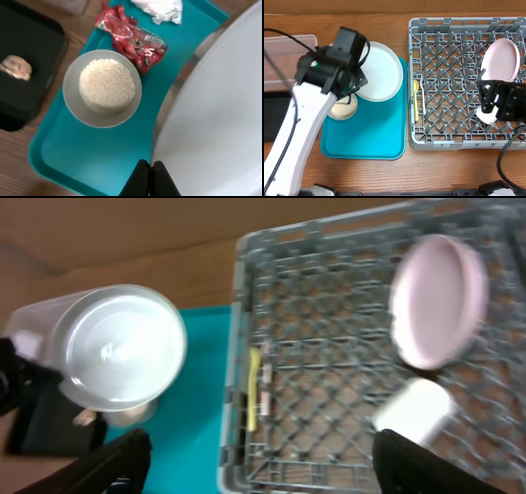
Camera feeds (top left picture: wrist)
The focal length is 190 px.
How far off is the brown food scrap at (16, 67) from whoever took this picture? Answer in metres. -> 0.300 m
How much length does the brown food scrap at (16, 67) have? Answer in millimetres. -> 48 mm
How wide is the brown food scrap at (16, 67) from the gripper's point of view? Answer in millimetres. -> 34 mm
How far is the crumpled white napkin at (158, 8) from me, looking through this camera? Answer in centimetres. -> 30.2 cm
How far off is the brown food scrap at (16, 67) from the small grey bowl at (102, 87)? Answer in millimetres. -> 142 mm
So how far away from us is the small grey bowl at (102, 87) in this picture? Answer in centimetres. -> 31.8 cm
